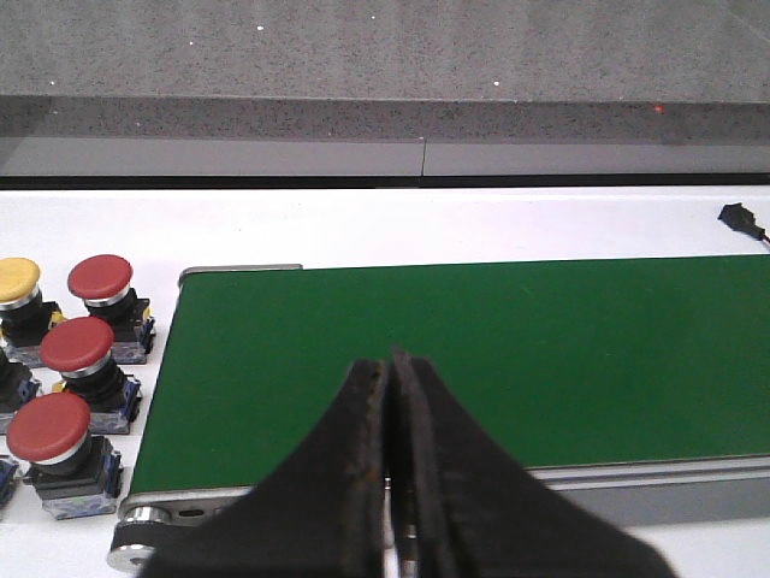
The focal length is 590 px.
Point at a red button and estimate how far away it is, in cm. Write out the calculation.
Position in the image: (102, 276)
Edge pixels: (69, 276), (130, 276)
Size in pixels = 130 - 69 = 61 px
True size ≈ 3.7 cm
Depth = focal length * true size / size in pixels = 590 * 3.7 / 61 = 35.8 cm
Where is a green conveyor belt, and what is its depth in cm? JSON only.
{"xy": [629, 360], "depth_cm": 34.1}
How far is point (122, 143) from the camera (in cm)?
53.6
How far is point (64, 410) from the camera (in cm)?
30.2
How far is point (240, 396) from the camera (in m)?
0.317
